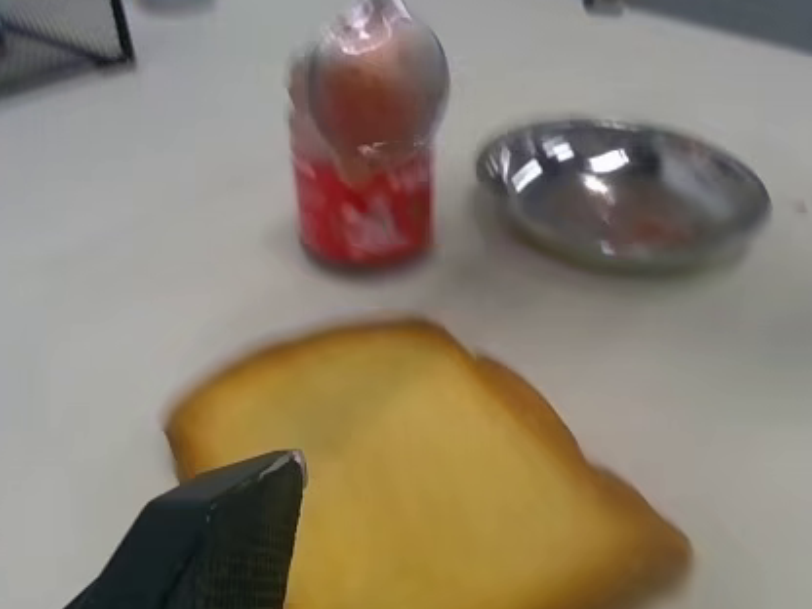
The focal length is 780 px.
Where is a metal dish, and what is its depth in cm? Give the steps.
Position in the image: (625, 192)
Opposite edges: (480, 185), (770, 211)
Span in pixels = √((770 − 480)² + (211 − 185)²) = 291 px
Actual span ≈ 13.7 cm
Distance = focal length × actual span / span in pixels = 780 × 13.7 / 291 = 36.7 cm
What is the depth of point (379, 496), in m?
0.217
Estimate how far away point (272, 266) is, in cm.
33.1
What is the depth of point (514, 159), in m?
0.390
